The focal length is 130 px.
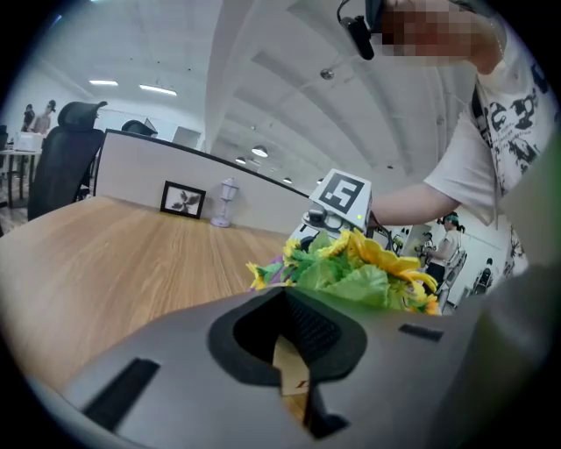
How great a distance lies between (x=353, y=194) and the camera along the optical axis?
15.9cm

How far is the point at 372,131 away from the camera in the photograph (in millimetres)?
2729

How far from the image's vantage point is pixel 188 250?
25.4 centimetres

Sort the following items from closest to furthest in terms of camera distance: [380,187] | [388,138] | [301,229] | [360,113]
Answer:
[301,229]
[360,113]
[388,138]
[380,187]

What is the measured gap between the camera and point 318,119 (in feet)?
10.249

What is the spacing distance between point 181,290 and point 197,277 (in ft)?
0.135

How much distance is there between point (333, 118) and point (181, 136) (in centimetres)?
455.6

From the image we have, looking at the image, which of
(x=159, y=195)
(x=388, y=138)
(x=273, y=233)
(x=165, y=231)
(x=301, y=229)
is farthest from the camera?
(x=388, y=138)

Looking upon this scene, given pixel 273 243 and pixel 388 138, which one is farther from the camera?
pixel 388 138

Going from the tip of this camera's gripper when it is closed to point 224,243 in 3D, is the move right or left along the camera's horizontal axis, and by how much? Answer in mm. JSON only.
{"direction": "left", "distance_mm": 170}

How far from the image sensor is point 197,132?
332.9 cm

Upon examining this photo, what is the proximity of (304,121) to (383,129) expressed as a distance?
222.5 cm

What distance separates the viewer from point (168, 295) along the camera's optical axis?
0.441 ft

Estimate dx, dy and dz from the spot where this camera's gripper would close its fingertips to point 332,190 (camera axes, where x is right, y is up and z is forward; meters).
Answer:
(0.065, 0.099, 0.068)

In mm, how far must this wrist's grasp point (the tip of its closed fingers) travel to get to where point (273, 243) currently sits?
412

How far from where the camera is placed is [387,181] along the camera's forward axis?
411.1 centimetres

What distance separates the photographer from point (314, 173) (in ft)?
20.521

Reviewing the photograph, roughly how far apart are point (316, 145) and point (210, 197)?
5079mm

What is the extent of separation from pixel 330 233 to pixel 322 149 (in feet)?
17.811

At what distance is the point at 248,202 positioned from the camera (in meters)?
0.581

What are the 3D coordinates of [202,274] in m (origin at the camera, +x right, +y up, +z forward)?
(-0.141, -0.091, 0.207)

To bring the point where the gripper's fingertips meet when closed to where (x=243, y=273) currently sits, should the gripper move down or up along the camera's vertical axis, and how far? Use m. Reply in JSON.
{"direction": "down", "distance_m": 0.051}

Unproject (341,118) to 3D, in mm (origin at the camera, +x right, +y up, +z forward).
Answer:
(1602, 2774, 2794)

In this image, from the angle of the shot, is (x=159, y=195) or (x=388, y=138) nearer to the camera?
(x=159, y=195)

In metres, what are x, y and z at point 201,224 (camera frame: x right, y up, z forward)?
(-0.286, -0.004, 0.430)

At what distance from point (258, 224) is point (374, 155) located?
4.991m

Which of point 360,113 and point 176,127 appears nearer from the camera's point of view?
point 360,113
